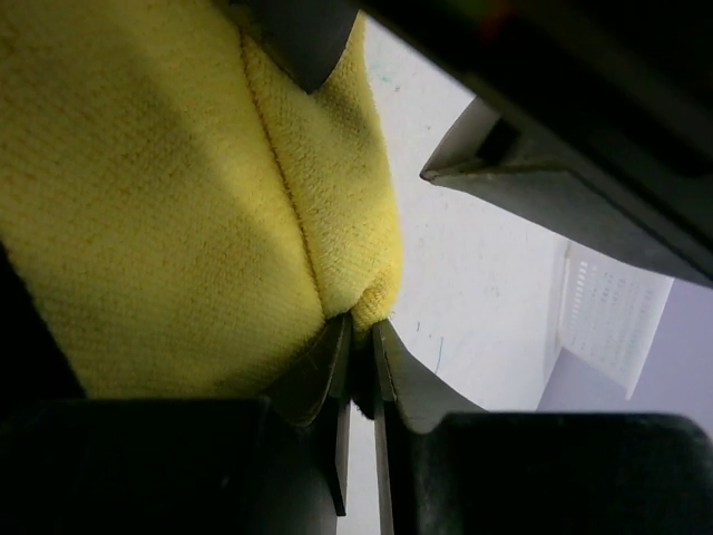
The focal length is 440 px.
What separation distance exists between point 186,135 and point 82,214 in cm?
2.3

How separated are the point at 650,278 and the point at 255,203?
0.447 meters

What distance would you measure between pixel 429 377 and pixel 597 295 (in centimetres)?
47.8

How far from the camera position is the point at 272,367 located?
0.116 metres

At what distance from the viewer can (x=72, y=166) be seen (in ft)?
0.215

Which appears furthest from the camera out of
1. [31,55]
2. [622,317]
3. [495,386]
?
[622,317]

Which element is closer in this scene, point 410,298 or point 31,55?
point 31,55

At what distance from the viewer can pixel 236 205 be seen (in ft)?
0.313

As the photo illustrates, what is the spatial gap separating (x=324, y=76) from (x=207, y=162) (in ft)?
0.121

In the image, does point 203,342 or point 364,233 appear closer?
point 203,342

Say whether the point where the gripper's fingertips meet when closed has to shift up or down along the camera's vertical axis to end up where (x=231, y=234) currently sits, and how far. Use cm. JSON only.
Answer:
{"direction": "up", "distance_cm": 2.7}

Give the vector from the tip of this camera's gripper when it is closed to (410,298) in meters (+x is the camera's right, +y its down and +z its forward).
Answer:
(0.023, -0.007, 0.058)

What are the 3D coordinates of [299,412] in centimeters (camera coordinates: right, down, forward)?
(-1.1, 2.3, 7.2)

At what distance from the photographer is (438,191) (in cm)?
20.3

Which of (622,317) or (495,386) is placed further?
(622,317)

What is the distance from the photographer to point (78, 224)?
0.069 meters

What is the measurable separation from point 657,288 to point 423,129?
0.367 metres

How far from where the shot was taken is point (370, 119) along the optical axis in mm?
118

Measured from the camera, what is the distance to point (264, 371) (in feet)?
0.373

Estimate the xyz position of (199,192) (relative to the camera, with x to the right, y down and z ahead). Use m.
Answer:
(-0.033, -0.016, 0.087)

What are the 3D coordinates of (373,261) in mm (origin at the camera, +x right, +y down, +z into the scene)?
(2, -4, 131)

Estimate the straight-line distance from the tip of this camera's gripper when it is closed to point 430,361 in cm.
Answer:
11.3

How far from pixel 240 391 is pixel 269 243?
0.037m

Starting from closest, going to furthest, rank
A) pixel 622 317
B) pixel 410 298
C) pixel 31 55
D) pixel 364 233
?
pixel 31 55 → pixel 364 233 → pixel 410 298 → pixel 622 317

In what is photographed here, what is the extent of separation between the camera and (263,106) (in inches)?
3.80

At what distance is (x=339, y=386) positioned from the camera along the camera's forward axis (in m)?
0.094

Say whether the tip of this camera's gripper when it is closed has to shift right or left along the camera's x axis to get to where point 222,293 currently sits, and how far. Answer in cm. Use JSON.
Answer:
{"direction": "left", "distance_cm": 3.0}
